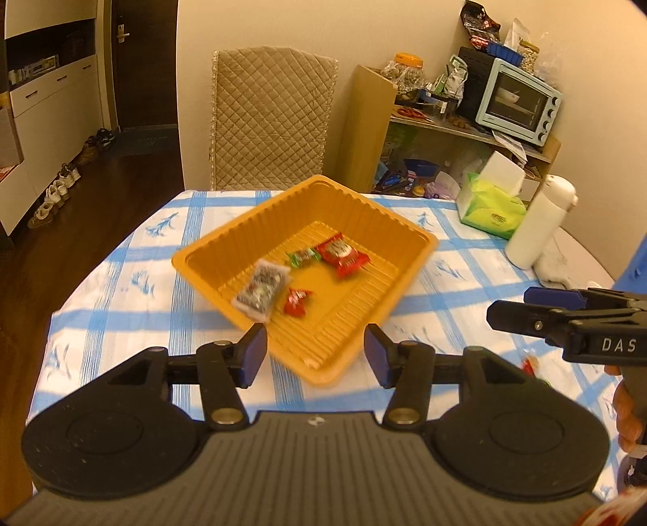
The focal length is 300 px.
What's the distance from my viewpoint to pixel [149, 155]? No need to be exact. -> ~209 centimeters
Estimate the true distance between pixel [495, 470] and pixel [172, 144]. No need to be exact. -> ~269 centimeters
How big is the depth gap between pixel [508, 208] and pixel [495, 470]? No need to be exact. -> ~47 centimeters
